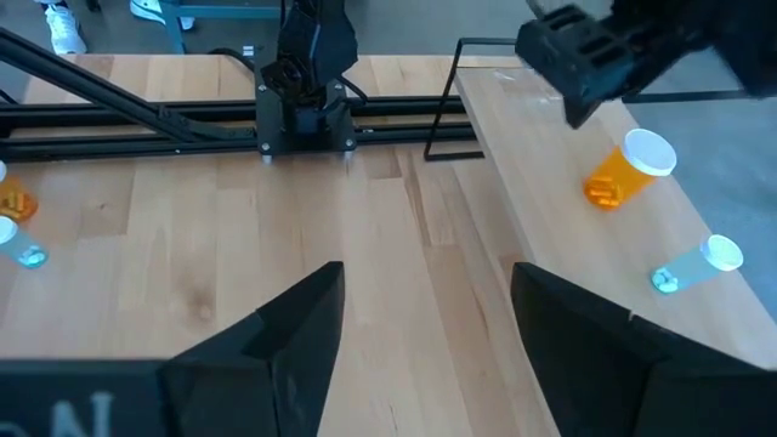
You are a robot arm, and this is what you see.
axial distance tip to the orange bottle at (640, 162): 21.5 cm
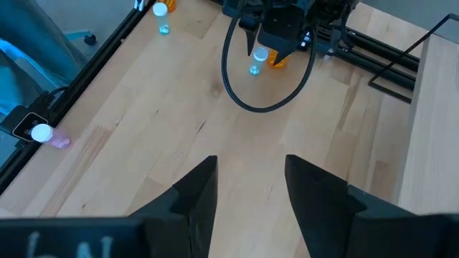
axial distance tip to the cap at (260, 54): 35.6 cm
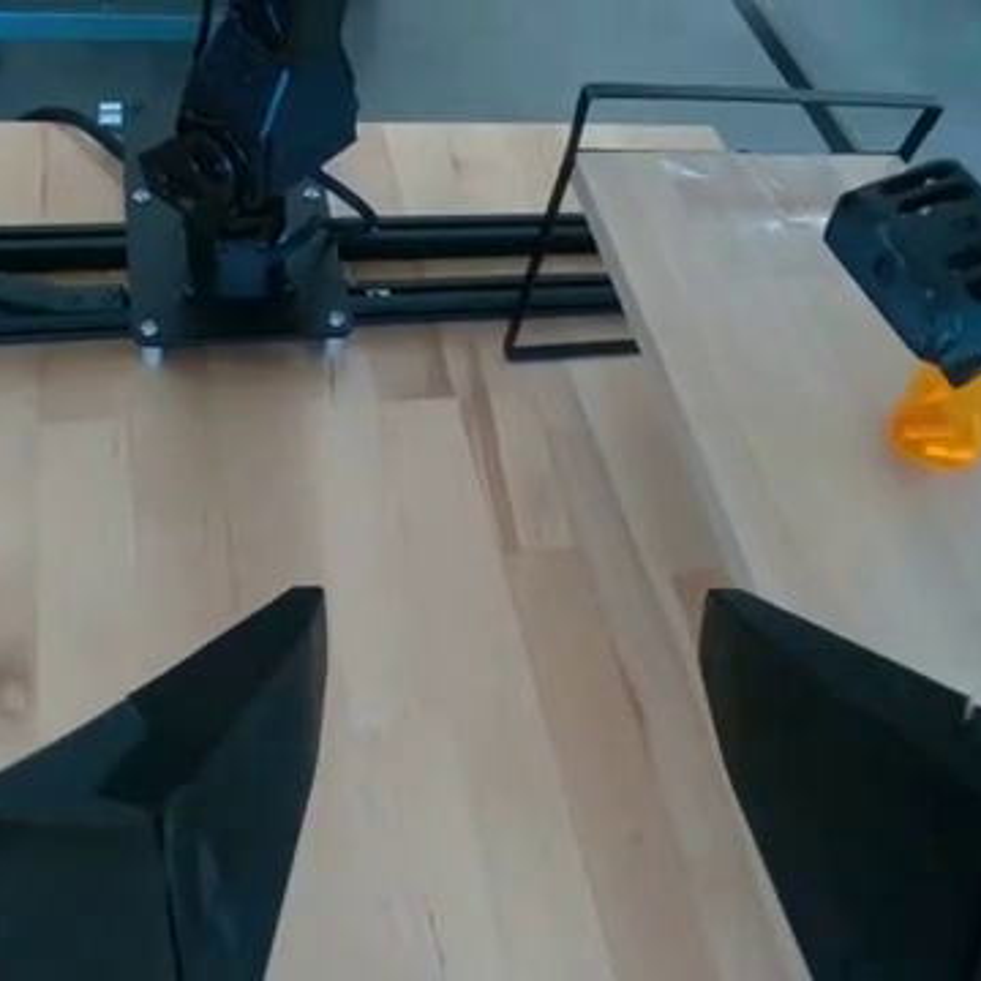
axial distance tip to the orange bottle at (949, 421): 24.5 cm
